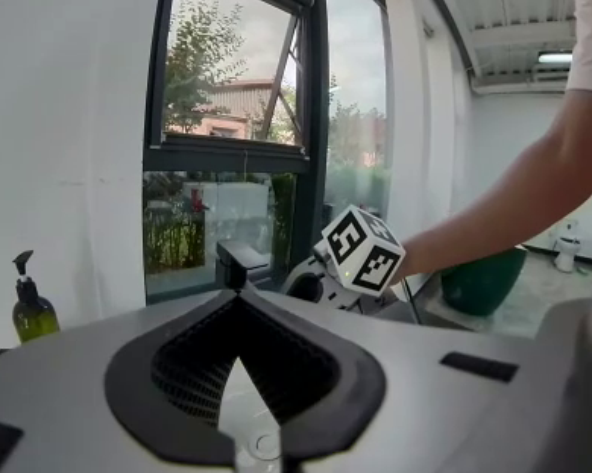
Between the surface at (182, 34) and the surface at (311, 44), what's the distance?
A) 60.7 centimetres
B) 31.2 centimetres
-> A
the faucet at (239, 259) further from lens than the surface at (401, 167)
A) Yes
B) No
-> B
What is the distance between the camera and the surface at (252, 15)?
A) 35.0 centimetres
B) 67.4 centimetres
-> B
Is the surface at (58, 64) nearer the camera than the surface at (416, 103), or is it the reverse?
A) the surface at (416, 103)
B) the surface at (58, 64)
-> B
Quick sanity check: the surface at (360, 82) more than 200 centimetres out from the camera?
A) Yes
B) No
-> B
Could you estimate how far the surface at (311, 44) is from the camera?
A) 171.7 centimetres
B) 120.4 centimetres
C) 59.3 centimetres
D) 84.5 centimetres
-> D
